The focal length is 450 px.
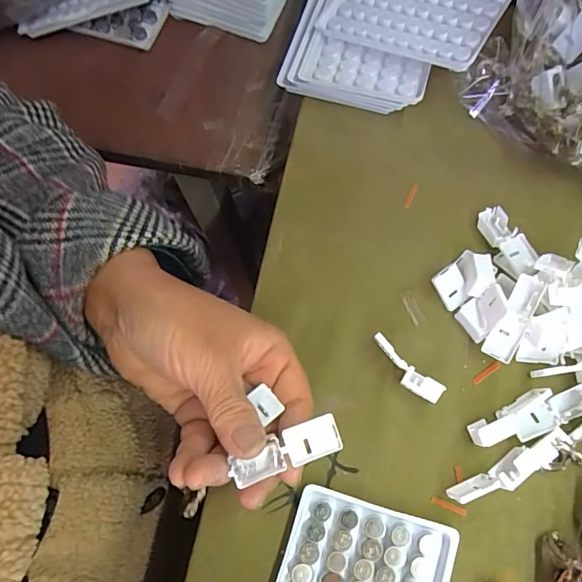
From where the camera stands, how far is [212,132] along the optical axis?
420 mm

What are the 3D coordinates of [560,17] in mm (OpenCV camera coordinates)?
(181, -182, 298)

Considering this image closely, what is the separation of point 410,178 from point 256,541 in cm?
26.7

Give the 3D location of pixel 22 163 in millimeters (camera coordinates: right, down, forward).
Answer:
(-160, -74, 321)

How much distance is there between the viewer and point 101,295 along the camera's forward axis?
25.9 centimetres

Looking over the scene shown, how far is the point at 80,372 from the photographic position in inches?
13.20

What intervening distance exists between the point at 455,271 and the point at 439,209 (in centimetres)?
6.1

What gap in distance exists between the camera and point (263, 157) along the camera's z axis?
0.406 metres

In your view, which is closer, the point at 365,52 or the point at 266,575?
the point at 266,575

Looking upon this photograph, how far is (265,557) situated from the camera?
0.246 metres

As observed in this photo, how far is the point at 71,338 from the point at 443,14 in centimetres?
33.1

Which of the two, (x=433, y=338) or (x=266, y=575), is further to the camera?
(x=433, y=338)

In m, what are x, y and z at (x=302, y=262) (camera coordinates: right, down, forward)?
(0.011, -0.018, 0.322)

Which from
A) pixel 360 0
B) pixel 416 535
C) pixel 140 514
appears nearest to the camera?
pixel 416 535

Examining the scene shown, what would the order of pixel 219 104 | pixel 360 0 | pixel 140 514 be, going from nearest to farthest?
pixel 140 514, pixel 360 0, pixel 219 104

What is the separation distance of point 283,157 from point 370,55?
0.339 feet

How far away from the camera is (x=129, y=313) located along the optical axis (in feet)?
0.795

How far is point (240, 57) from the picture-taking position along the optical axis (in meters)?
0.455

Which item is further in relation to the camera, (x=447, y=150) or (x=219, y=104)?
(x=219, y=104)

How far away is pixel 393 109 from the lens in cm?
34.7

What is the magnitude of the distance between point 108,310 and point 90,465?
121 mm

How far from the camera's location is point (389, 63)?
1.137ft

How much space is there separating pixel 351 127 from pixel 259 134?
0.290ft
